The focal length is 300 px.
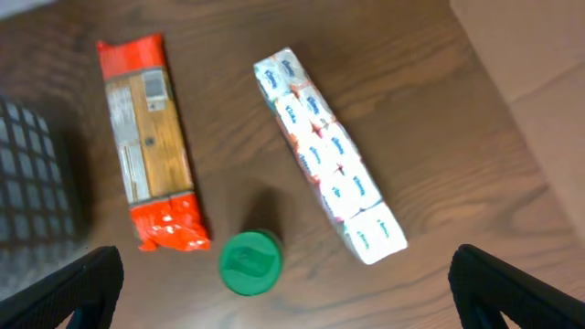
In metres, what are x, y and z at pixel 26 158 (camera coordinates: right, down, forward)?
(-0.288, -0.005, 0.320)

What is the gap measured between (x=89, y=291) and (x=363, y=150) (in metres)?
0.38

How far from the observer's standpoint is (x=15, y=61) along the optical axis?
1.466ft

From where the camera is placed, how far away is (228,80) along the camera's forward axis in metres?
0.44

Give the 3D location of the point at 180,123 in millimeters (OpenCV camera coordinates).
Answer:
(-157, -57, 426)

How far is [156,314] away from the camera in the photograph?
38.1 centimetres

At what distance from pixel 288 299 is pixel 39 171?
33.2 centimetres

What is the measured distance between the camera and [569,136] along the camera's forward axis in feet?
1.17

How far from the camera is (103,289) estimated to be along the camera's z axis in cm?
8.7

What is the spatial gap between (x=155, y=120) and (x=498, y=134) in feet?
1.56

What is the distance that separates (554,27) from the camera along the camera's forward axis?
0.33 metres

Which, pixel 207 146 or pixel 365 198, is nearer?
pixel 365 198

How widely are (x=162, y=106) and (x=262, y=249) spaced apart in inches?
9.45

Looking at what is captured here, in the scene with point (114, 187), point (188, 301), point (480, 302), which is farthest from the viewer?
point (114, 187)

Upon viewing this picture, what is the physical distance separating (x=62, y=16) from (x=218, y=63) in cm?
26.3

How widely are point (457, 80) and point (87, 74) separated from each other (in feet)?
1.81

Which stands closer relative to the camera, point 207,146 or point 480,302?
point 480,302

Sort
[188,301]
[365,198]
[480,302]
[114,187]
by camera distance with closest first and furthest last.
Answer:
[480,302] → [365,198] → [188,301] → [114,187]

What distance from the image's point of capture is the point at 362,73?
0.44 meters

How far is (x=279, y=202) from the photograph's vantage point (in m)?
0.41

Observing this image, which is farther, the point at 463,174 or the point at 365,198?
the point at 463,174

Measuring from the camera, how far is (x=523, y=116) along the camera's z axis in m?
0.41

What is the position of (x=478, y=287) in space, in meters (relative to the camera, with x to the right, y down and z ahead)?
(0.053, 0.035, 0.082)
